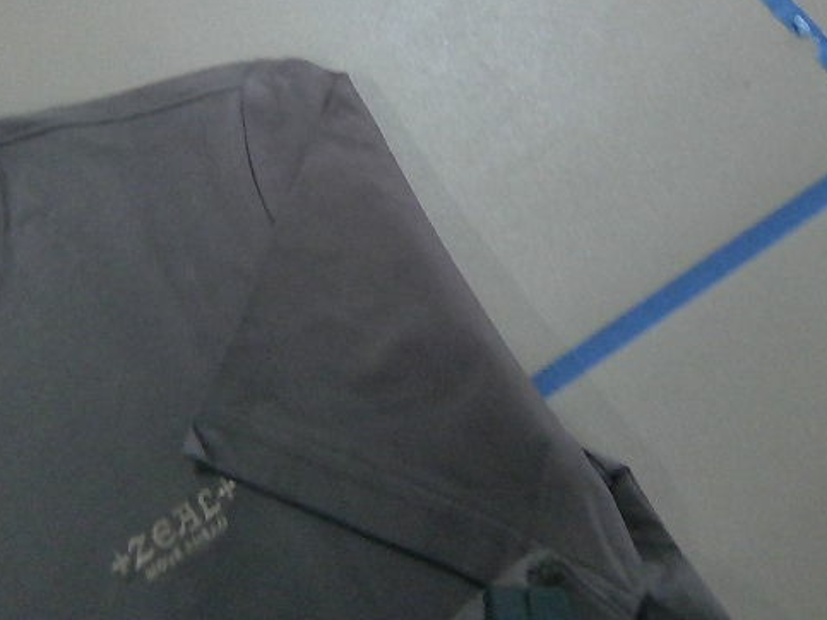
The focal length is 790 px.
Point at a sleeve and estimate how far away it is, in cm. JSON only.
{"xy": [370, 401], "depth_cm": 29.9}
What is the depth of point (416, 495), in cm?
28.7
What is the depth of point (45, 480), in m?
0.31
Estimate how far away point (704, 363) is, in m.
0.29
